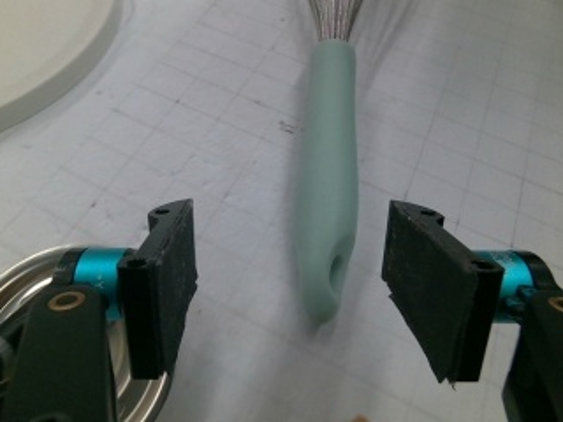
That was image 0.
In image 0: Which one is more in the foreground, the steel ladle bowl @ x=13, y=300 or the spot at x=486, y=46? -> The steel ladle bowl @ x=13, y=300 is closer.
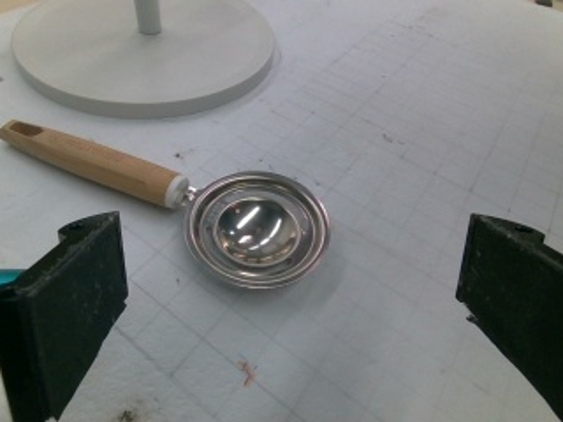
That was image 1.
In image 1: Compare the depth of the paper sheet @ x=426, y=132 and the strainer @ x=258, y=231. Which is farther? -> The paper sheet lies farther out.
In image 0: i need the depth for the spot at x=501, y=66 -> It's about 22.7 centimeters away.
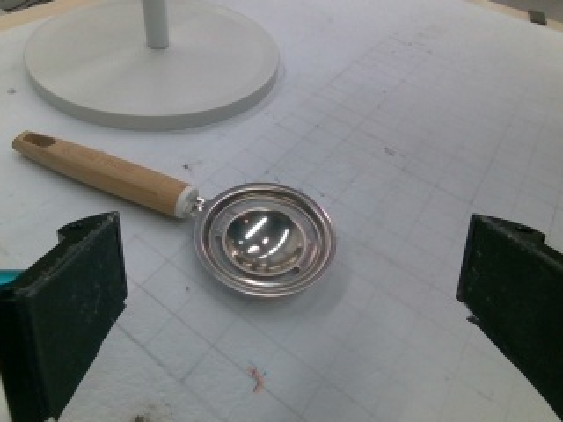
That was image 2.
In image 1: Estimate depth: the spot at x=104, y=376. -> It's roughly 15.0 centimeters from the lens.
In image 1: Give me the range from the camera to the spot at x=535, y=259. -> Its depth is about 7.9 centimeters.
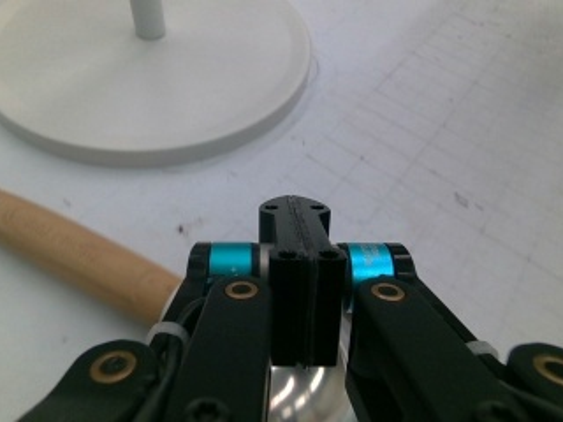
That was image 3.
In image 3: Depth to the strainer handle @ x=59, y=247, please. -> I'd estimate 14.4 centimeters.
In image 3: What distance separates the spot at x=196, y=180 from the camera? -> Approximately 19.3 centimeters.
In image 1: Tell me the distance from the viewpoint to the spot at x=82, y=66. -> About 26.7 centimeters.
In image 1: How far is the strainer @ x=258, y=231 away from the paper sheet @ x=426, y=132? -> Roughly 16.5 centimeters in a straight line.
